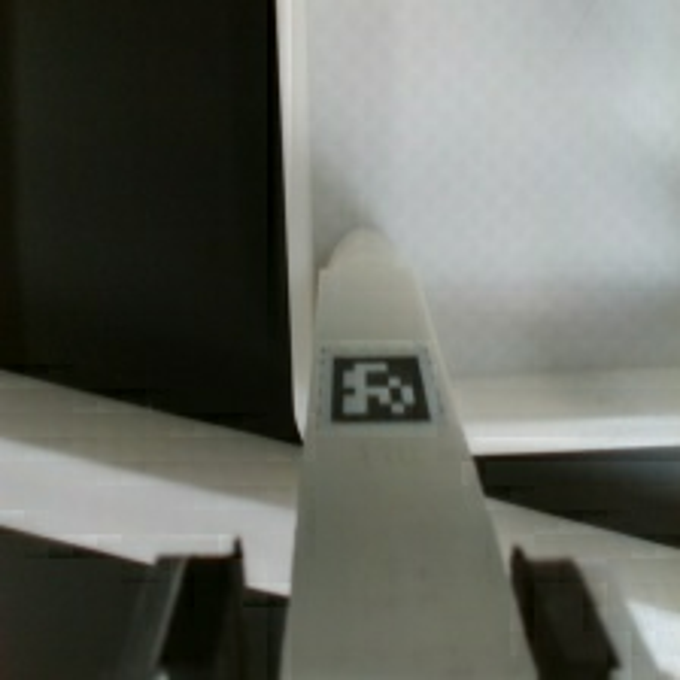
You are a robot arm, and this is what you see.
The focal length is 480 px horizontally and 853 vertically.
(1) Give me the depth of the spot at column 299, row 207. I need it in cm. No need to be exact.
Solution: 17
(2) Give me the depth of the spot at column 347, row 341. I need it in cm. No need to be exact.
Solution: 13
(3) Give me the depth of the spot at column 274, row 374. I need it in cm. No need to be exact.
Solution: 19
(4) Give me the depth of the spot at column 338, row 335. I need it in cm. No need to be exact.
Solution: 13
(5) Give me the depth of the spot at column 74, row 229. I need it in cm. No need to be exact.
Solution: 18
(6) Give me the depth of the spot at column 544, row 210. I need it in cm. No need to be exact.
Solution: 18
